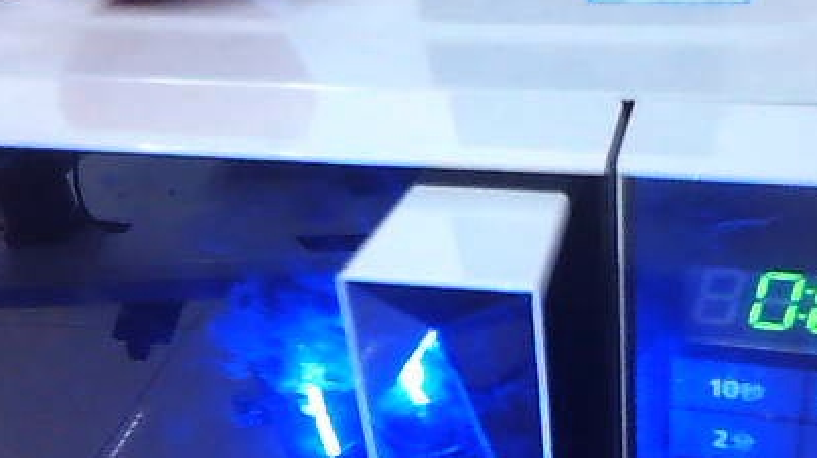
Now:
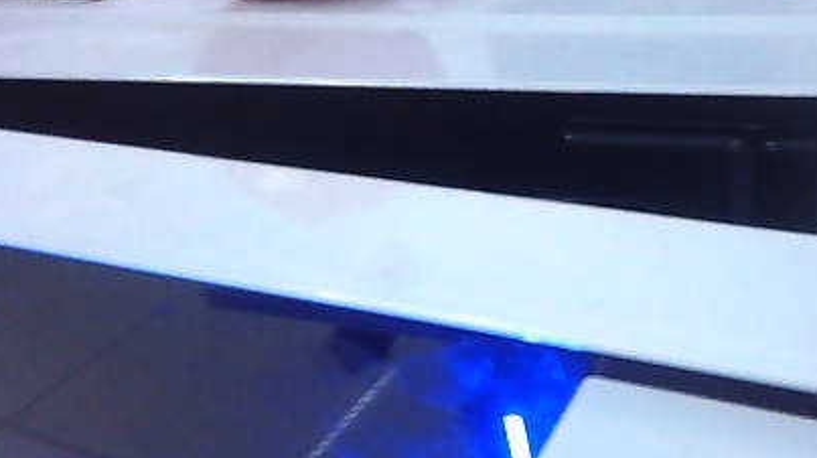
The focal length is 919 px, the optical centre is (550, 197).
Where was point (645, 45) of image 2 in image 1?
[437, 51]
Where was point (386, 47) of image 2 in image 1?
[214, 50]
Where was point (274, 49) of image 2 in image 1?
[117, 50]
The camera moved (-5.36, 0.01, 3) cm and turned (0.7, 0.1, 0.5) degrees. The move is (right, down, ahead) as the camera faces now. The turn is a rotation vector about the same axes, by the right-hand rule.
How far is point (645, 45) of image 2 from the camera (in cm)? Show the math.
In image 1: (437, 51)
Lens distortion: small
Corrected for the turn = (437, 51) rotated by (-0.7, -0.1, -0.5) degrees = (434, 63)
Parallax in x = 434 - 645 = -211 px
Pixels from centre = 434 - 550 = -116 px
Depth = (focal length * move right - pixels from centre * move ahead) / parallax = (919 * (-5.36) - (-116) * 3) / (-211) = (-4925.84 - (-348)) / (-211) = -4577.84 / (-211) = 21.7 cm
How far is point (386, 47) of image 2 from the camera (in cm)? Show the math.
In image 1: (214, 50)
Lens distortion: small
Corrected for the turn = (214, 50) rotated by (-0.7, -0.1, -0.5) degrees = (212, 64)
Parallax in x = 212 - 386 = -174 px
Pixels from centre = 212 - 550 = -338 px
Depth = (focal length * move right - pixels from centre * move ahead) / parallax = (919 * (-5.36) - (-338) * 3) / (-174) = (-4925.84 - (-1014)) / (-174) = -3911.84 / (-174) = 22.5 cm
